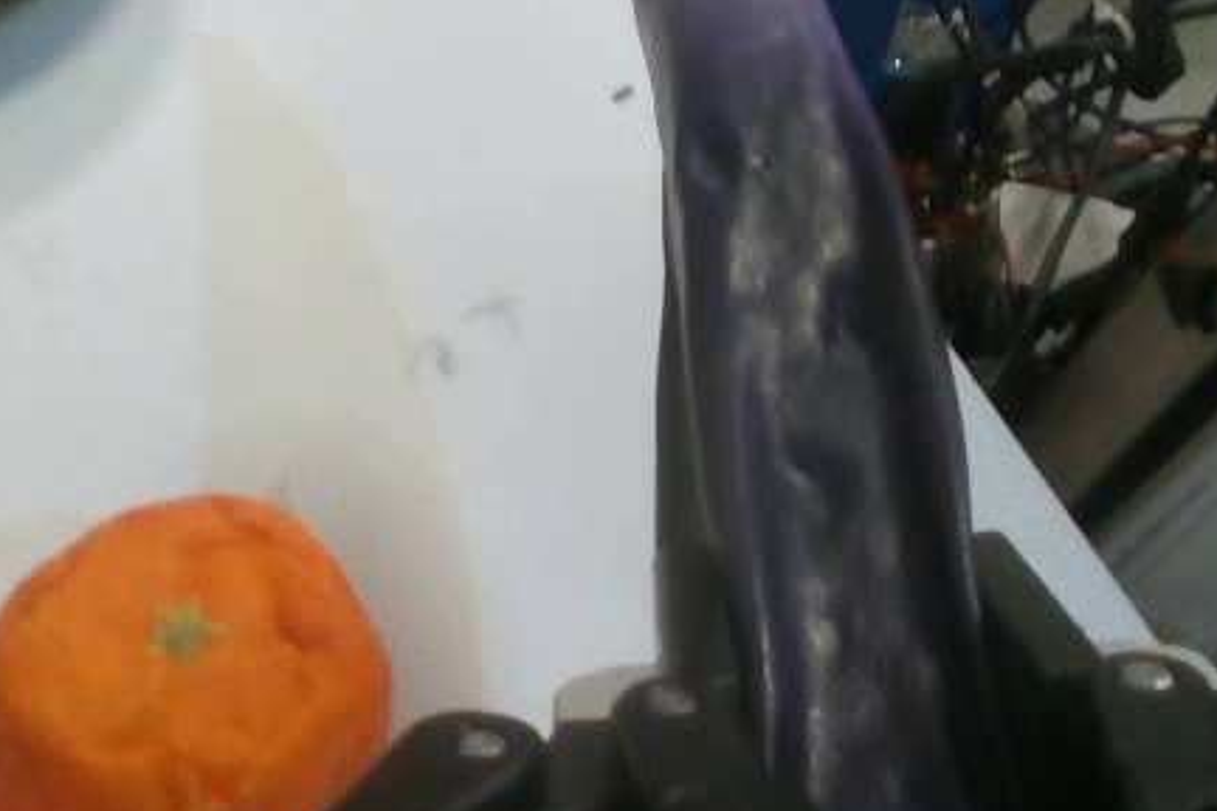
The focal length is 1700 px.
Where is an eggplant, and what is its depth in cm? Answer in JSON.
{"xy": [812, 443], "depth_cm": 17.2}
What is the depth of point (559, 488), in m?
0.33
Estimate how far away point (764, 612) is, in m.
0.16
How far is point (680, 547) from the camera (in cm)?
17.2
